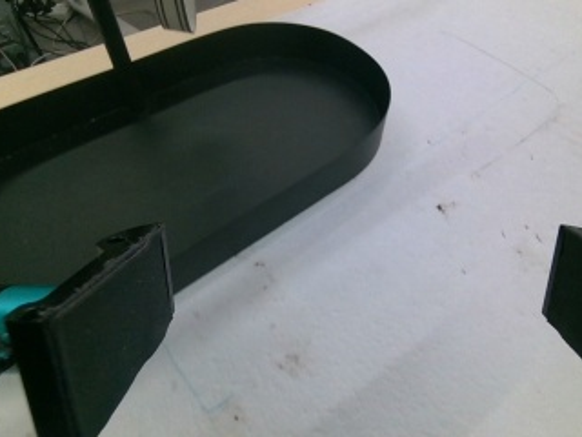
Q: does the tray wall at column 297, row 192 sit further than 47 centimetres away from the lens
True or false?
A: False
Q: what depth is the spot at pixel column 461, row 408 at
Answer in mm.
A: 172 millimetres
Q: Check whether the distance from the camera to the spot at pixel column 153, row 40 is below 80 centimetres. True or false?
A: True
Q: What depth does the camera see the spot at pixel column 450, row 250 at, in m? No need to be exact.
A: 0.22 metres
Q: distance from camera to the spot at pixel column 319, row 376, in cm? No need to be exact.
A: 18 centimetres
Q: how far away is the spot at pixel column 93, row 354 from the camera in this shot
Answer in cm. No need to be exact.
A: 6 centimetres
